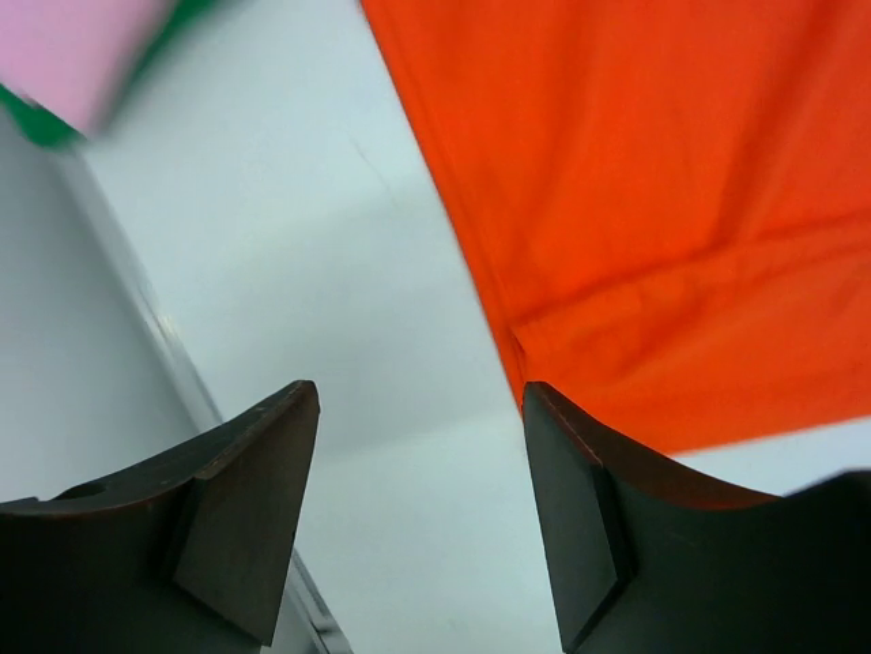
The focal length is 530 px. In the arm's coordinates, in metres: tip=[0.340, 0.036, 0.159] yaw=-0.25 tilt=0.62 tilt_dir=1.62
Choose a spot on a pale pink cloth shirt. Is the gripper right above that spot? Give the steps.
Pale pink cloth shirt: pixel (75, 48)
Spot straight below the gripper: (488, 279)
Offset right in the image ~ -0.208 m
Offset up in the image ~ 0.119 m
Image right, in the arm's axes = (cos(yaw), sin(yaw)) = (cos(-0.25), sin(-0.25)) = (0.969, -0.247)
Image up, in the arm's axes = (-sin(yaw), cos(yaw)) = (0.247, 0.969)
Move = offset right * image right + offset up * image up = -0.208 * (0.969, -0.247) + 0.119 * (0.247, 0.969) = (-0.172, 0.167) m
Goal = tip + move = (0.340, 0.036) + (-0.172, 0.167) = (0.168, 0.203) m
Distance to move = sqrt((-0.172)**2 + 0.167**2) = 0.240 m
Lined up (within 0.02 m)? 0.240 >= 0.02, so no
